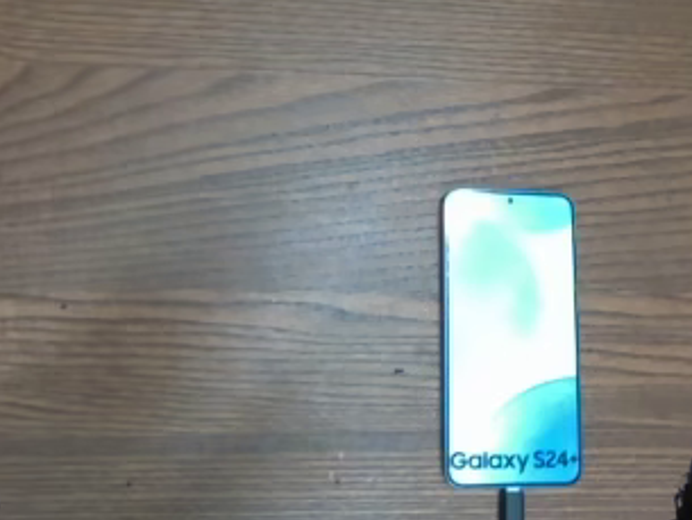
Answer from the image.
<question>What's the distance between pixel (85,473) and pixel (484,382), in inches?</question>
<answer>8.3</answer>
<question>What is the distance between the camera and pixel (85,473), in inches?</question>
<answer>14.7</answer>
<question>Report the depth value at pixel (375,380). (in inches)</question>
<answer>15.7</answer>
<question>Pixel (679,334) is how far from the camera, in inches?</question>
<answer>16.8</answer>
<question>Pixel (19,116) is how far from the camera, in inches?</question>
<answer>15.1</answer>
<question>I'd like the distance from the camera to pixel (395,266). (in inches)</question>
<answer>16.0</answer>
